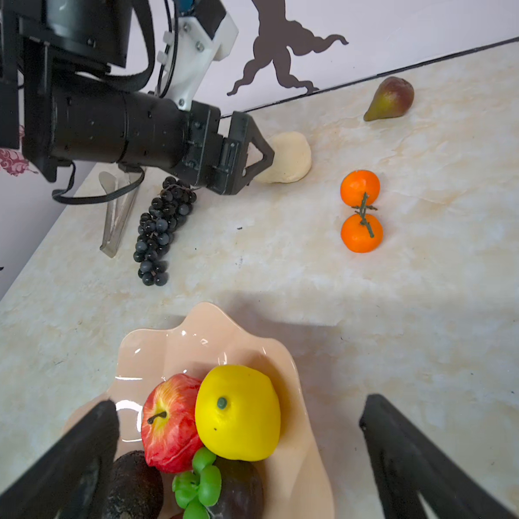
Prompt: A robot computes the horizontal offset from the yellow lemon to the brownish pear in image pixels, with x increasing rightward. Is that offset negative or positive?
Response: Positive

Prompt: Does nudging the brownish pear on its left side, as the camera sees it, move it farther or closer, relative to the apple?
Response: Farther

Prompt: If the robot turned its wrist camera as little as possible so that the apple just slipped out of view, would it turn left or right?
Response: Right

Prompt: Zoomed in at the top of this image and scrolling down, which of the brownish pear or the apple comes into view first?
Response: The brownish pear

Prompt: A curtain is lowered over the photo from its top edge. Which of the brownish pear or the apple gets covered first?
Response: The brownish pear

